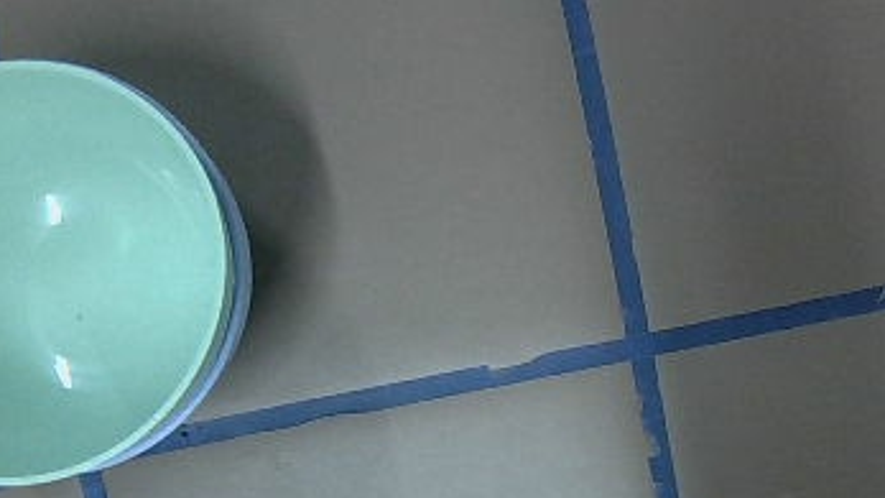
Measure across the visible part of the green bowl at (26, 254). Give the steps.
Real size ≈ 14.9 cm
Edges: (26, 62), (26, 483)
Size in pixels = 483 - 62 = 421 px
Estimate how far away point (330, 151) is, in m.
0.486
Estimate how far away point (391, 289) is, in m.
0.492
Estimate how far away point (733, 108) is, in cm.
48.0
